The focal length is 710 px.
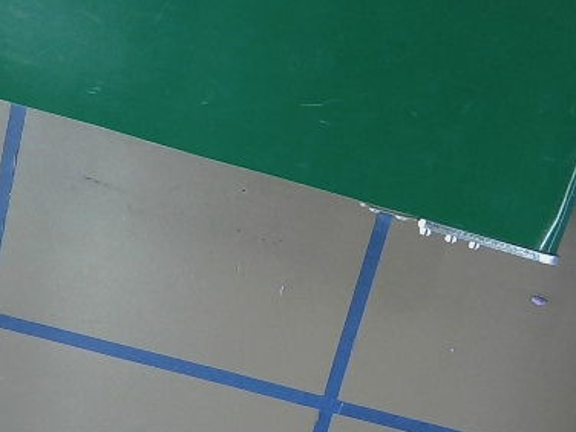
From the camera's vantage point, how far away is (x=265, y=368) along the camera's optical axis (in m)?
0.482

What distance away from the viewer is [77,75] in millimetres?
381

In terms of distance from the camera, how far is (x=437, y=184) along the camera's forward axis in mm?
382

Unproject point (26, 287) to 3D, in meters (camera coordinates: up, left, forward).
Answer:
(-0.048, 0.176, 0.480)

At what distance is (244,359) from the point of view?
1.581ft

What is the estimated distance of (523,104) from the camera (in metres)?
0.375

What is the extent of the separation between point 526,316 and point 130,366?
26.9 centimetres

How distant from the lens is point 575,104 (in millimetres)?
374

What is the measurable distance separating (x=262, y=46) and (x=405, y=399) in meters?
0.257

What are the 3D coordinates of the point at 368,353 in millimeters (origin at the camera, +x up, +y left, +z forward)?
(-93, -54, 477)

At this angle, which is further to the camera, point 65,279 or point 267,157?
point 65,279

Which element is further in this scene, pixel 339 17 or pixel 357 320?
pixel 357 320

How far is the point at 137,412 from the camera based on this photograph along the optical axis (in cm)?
49.3

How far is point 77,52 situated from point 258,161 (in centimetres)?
11.1

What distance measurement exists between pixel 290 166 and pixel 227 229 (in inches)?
3.93

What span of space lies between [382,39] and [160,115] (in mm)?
124

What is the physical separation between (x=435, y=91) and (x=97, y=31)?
0.595 ft

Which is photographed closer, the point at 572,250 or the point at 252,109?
the point at 252,109

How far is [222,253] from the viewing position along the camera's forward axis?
0.469m

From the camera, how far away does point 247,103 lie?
379 millimetres

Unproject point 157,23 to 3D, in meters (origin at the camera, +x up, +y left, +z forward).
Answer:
(0.101, 0.069, 0.376)
